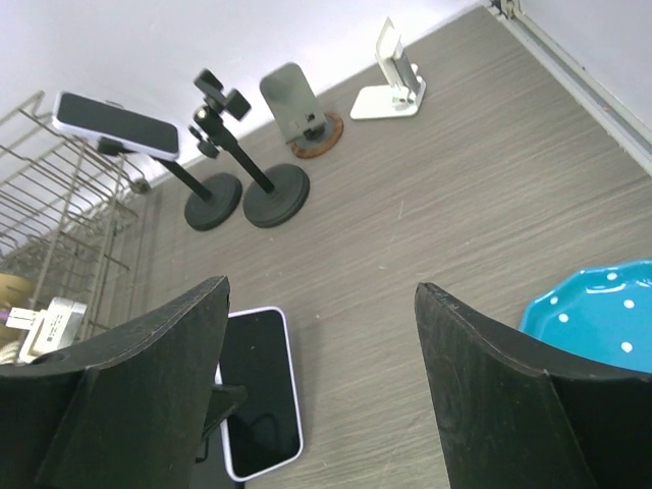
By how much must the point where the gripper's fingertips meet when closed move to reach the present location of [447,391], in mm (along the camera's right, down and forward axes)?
(36, 23, -40)

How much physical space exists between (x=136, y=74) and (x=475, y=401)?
738 millimetres

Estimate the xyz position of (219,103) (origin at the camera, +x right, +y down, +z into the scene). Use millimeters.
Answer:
(-125, -163, 460)

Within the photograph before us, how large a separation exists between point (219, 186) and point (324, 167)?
0.617 ft

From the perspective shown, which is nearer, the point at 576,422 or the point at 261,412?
the point at 576,422

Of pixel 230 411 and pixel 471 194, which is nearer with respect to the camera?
pixel 230 411

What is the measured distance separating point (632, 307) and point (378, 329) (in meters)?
0.227

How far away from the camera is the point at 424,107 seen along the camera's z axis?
56.8cm

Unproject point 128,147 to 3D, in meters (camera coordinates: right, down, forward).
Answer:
(-0.255, -0.124, 0.508)

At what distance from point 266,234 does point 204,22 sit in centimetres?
34.6

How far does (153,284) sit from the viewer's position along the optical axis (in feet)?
2.096

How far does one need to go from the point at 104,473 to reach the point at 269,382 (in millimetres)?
327

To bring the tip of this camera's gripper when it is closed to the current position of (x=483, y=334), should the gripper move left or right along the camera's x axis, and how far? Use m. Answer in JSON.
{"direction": "right", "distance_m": 0.039}

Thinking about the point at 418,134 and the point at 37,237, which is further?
the point at 37,237

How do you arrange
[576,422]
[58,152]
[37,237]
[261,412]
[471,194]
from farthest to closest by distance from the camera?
[37,237] > [58,152] > [471,194] > [261,412] > [576,422]

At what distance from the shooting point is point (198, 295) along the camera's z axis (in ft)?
0.407

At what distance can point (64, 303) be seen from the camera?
11.54 inches

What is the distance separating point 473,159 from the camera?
0.486 metres

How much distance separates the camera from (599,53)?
48.2cm

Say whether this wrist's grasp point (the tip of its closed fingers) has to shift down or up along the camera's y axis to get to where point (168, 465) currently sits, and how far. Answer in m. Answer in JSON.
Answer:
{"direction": "down", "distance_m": 0.036}

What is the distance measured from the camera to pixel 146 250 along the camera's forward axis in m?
0.694

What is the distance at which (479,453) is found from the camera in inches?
3.44

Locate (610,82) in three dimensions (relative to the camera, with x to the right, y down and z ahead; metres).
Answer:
(0.342, -0.196, 0.477)

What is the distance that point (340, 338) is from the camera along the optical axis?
0.444m

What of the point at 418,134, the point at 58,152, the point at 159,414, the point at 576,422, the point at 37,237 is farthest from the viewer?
the point at 37,237

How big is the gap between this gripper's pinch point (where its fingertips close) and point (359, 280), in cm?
32.6

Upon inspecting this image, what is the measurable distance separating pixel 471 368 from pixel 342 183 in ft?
1.592
